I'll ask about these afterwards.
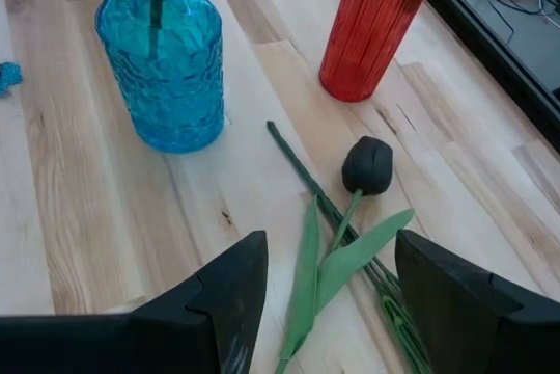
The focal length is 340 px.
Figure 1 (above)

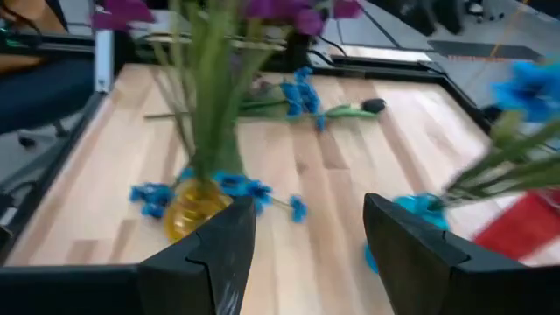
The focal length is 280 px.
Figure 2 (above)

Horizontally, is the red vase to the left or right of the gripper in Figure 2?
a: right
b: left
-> a
